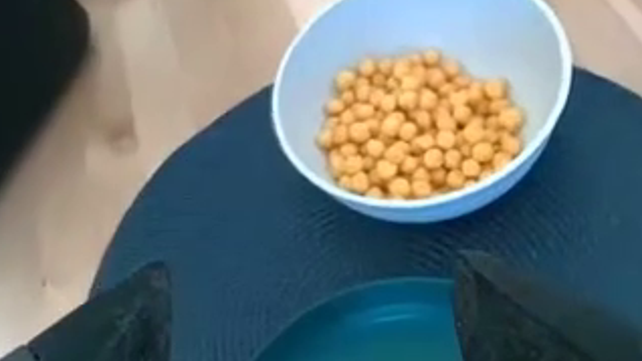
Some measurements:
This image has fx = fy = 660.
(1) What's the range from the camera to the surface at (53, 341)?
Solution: 7.0 centimeters
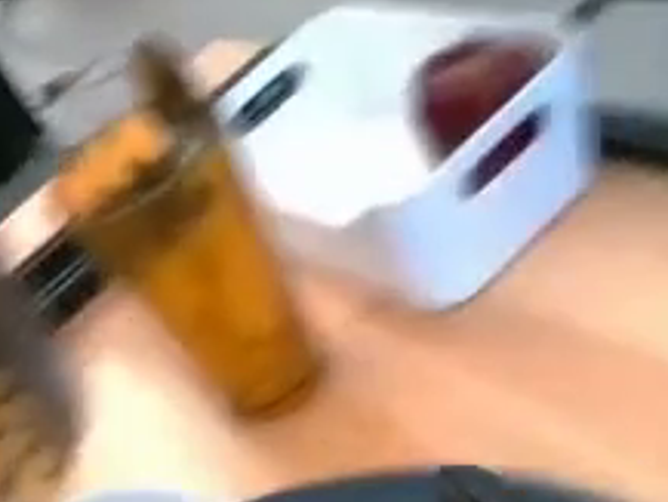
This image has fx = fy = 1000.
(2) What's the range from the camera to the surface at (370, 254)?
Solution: 52.8 centimeters
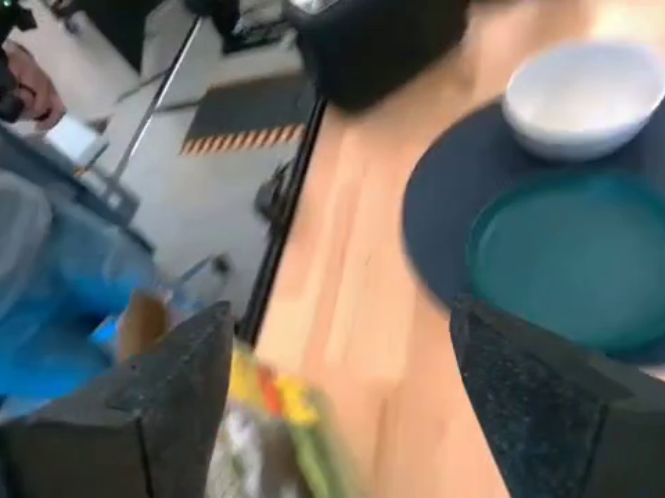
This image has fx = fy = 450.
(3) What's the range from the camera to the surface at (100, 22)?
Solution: 281.0 centimeters
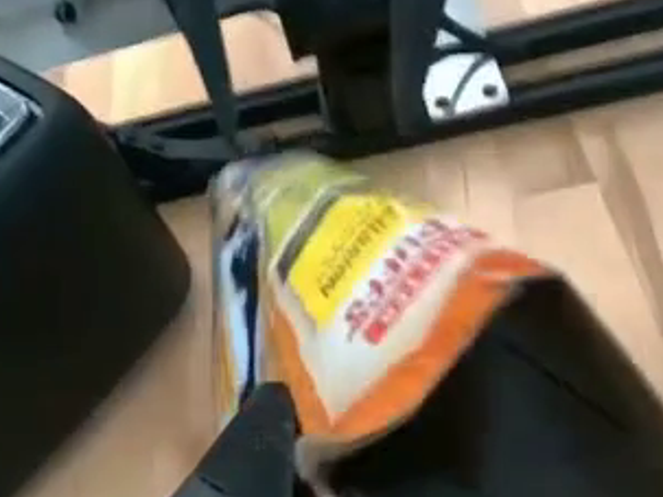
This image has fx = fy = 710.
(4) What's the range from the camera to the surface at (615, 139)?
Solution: 48.6 centimeters
